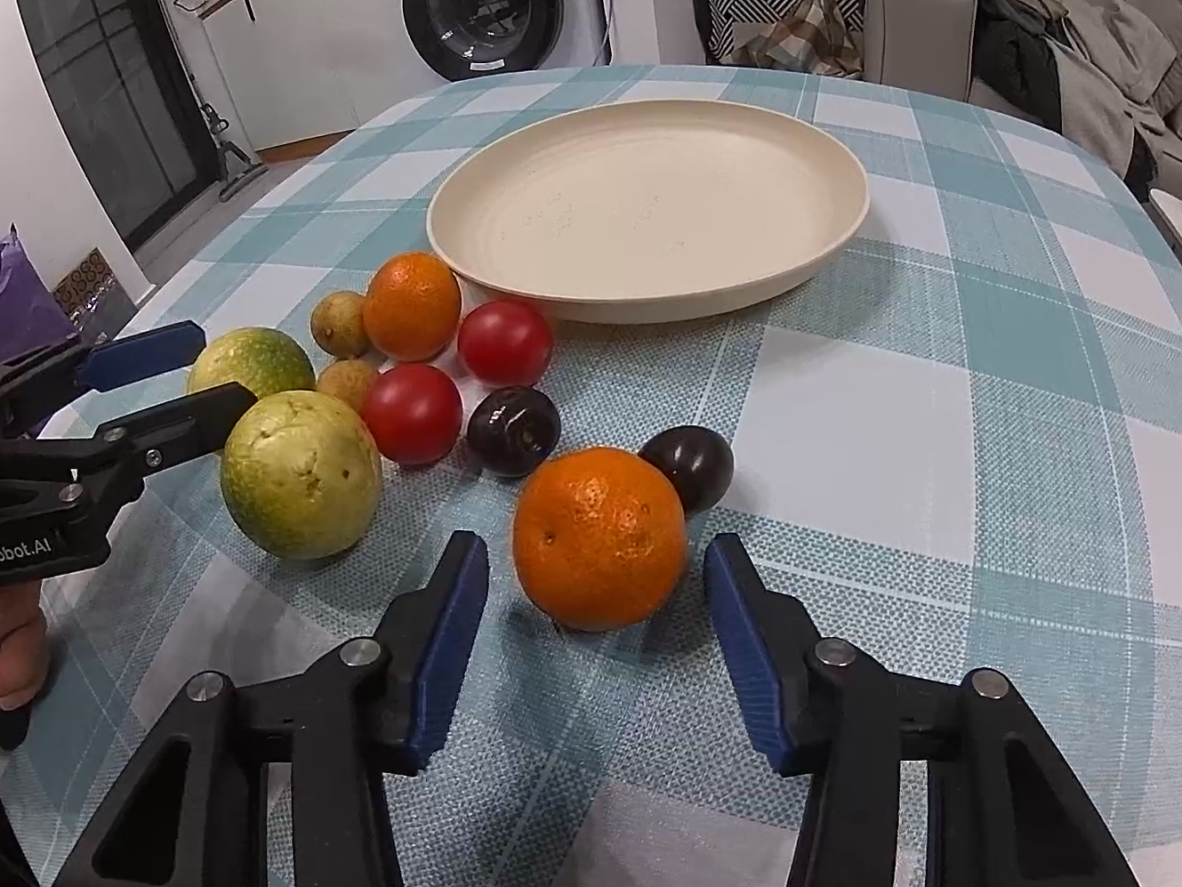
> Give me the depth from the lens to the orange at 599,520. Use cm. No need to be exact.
roughly 10 cm
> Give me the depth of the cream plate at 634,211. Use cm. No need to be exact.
roughly 24 cm
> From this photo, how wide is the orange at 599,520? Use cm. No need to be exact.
roughly 4 cm
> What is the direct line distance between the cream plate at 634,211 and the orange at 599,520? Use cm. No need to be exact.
roughly 18 cm
